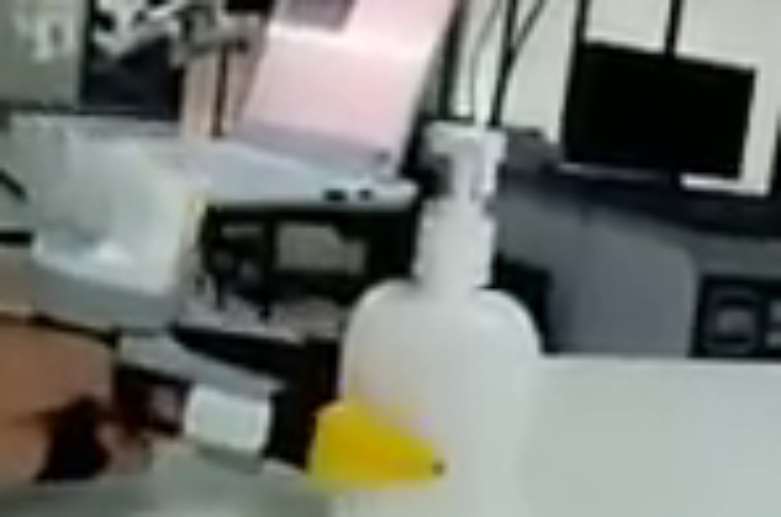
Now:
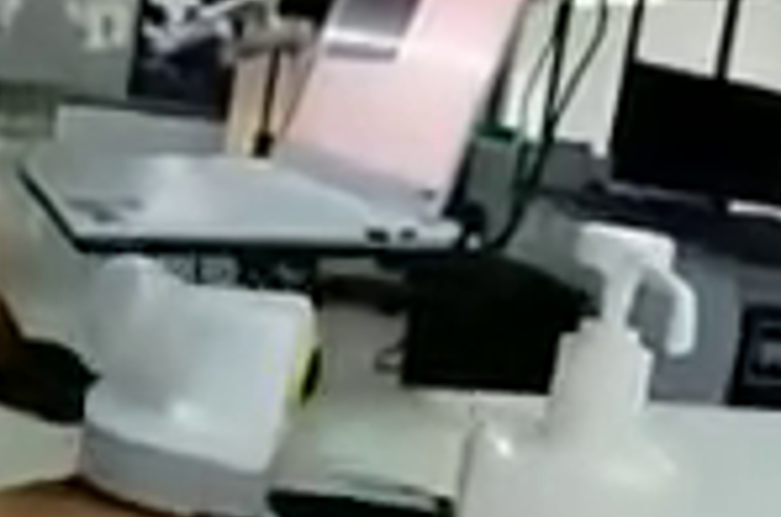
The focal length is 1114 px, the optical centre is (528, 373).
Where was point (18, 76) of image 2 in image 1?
out of view
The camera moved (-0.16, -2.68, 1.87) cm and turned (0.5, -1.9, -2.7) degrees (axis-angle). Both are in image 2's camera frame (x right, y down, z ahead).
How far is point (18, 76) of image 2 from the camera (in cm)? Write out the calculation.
Match in image 1: out of view, so can't triangulate
Depth by eye: about 454.5 cm
